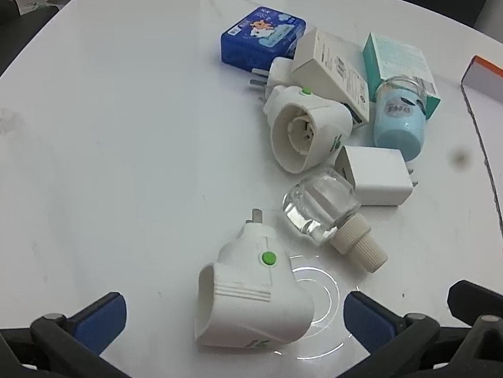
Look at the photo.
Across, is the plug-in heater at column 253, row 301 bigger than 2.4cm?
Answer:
yes
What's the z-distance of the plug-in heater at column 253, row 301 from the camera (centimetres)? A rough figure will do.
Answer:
About 15cm.
